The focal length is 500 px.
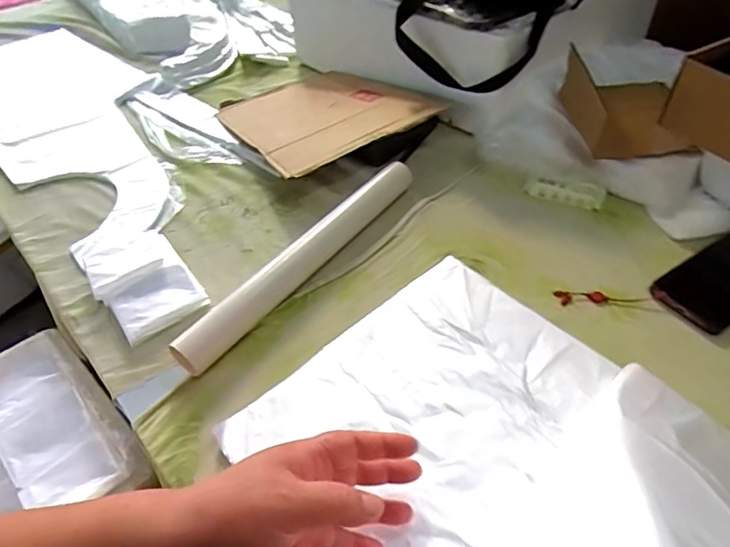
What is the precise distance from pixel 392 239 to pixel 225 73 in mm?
607

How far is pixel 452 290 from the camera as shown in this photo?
0.542m

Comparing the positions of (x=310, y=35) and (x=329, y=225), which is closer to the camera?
(x=329, y=225)

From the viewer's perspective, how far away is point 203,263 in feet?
2.003

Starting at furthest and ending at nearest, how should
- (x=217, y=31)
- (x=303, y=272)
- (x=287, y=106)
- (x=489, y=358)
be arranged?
(x=217, y=31) > (x=287, y=106) > (x=303, y=272) > (x=489, y=358)

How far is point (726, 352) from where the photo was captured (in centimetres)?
47.8

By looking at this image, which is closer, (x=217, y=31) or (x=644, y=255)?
(x=644, y=255)

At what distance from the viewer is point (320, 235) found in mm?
587

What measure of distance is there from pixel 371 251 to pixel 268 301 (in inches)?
5.61

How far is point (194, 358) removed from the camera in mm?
481

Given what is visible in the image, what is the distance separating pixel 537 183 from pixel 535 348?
25.7 centimetres

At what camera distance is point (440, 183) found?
676 mm

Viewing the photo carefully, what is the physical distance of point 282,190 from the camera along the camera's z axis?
70.1cm

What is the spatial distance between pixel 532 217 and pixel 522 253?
0.069 m

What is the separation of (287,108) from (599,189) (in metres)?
0.486

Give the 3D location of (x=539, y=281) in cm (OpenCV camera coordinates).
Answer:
(19.1, 0.9, 55.3)

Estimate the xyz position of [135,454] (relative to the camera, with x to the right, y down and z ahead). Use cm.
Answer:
(-22.8, 18.0, 49.9)

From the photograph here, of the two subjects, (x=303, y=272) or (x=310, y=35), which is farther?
(x=310, y=35)

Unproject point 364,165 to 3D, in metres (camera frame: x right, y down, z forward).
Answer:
(0.000, -0.150, 0.699)

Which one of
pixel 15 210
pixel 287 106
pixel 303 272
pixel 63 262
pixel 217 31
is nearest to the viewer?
pixel 303 272

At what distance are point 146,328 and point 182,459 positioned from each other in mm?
150

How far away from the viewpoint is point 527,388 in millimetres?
457

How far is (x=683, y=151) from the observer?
639mm
